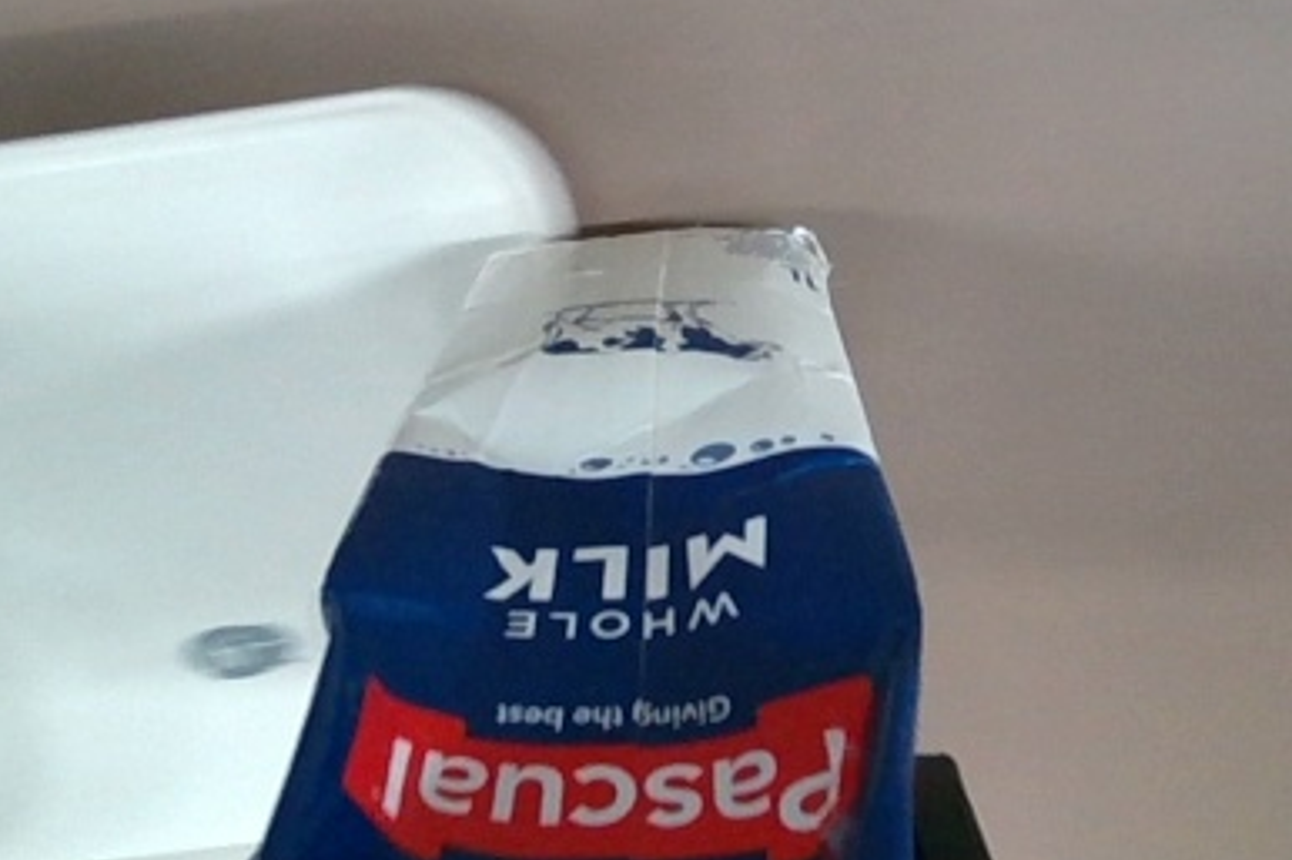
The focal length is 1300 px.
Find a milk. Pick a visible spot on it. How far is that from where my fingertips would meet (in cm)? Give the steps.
Where the fingertips would meet: pixel (632, 811), depth ≈ 16.4 cm
Milk: pixel (627, 704), depth ≈ 12.9 cm
Forward = object depth - fingertip depth = 12.9 - 16.4 = -3.5 cm
Right of the fingertips ≈ 0.2 cm
Down from the fingertips ≈ -2.3 cm
Distance = √(forward² + right² + down²) = √((-3.5)² + 0.2² + (-2.3)²) = 4.2 cm
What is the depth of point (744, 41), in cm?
29.2
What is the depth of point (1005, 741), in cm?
35.9
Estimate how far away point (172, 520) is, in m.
0.322
